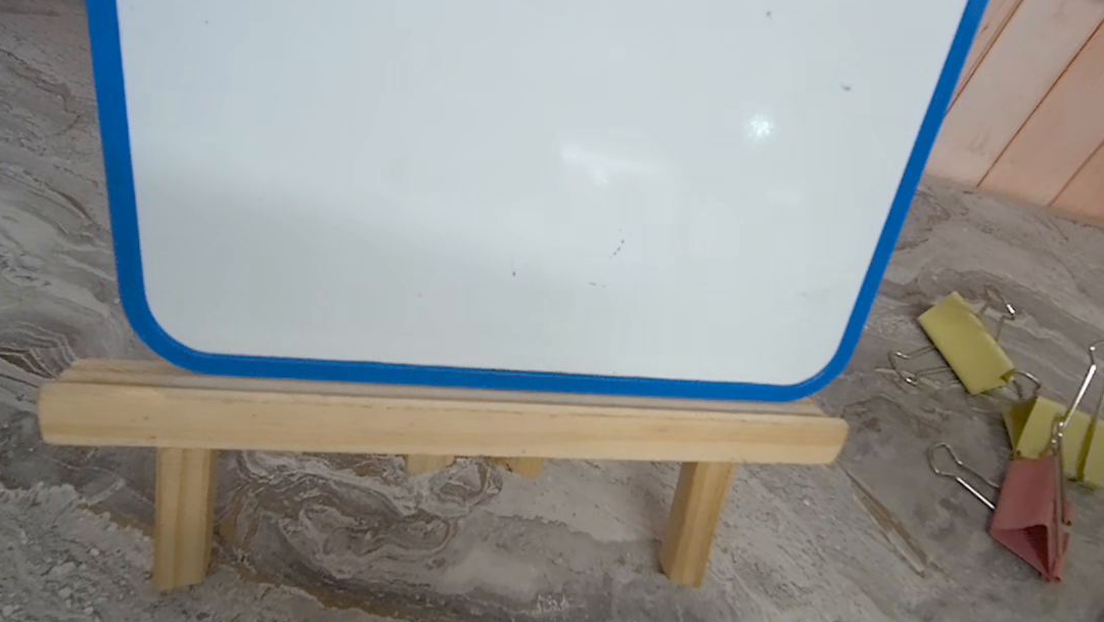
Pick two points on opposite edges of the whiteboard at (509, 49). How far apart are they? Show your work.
Actual span ≈ 20.7 cm
Endpoints: (93, 49), (966, 49)
Apparent span = 966 - 93 = 873 px
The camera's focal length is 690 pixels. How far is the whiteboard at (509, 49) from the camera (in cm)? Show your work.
Distance = focal length * actual span / apparent span = 690 * 20.7 / 873 = 16.4 cm
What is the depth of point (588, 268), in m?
0.18
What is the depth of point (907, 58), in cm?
17.7
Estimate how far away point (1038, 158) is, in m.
0.53
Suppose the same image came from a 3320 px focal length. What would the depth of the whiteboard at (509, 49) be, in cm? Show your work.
Distance = focal length * actual span / apparent span = 3320 * 20.7 / 873 = 78.7 cm
